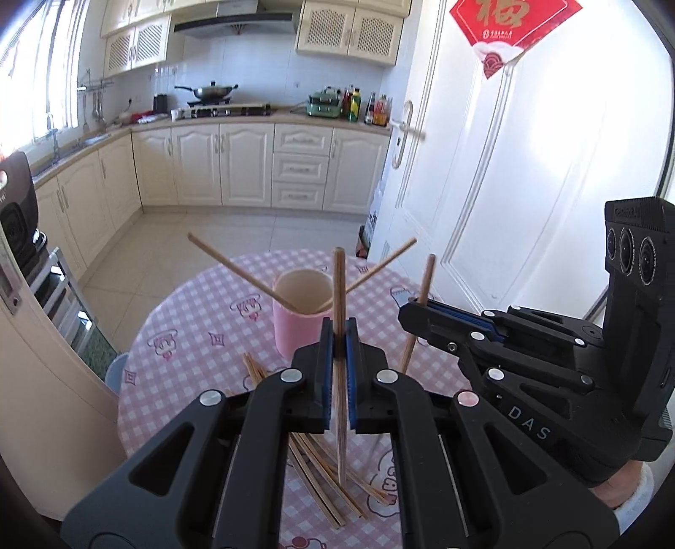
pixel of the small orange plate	no small orange plate in this image
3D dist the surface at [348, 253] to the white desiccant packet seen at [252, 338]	white desiccant packet not visible
the pink cup z-depth	292 mm
wooden chopstick (x, y)	[338, 287]
the surface at [236, 385] depth estimate	288 mm
the surface at [367, 56] observed depth	1496 mm
shallower of the surface at [240, 303] and the pink checked cloth seen at [190, 337]	the pink checked cloth seen at [190, 337]
